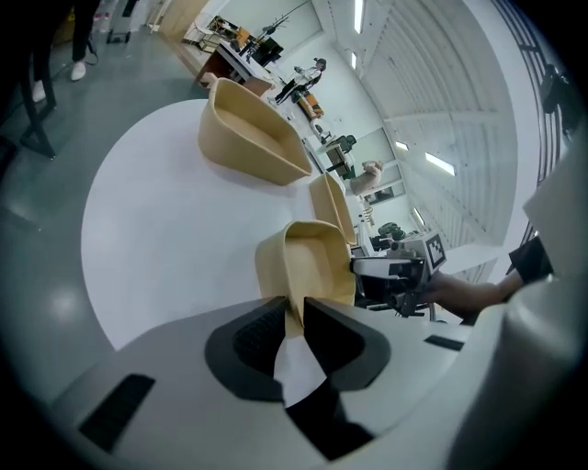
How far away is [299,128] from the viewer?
3.323 m

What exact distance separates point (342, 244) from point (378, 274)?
0.075 metres

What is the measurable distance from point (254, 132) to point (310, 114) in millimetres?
6165

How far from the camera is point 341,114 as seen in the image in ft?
14.079

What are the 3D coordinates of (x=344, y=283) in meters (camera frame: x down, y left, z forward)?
(0.077, -0.086, 0.215)

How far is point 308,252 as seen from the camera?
0.669 ft

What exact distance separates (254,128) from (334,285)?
12.19 inches

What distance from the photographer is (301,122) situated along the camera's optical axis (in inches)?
144.16

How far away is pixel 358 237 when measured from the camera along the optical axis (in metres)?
1.610

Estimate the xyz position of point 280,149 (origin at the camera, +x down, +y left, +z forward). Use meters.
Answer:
(-0.174, 0.024, 0.246)

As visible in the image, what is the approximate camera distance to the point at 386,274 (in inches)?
7.22

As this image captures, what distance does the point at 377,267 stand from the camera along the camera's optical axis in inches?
7.51

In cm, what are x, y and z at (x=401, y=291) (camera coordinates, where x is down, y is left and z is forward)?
(9.3, -18.3, 19.1)

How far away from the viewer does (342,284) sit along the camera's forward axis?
0.217 m

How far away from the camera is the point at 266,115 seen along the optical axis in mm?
185
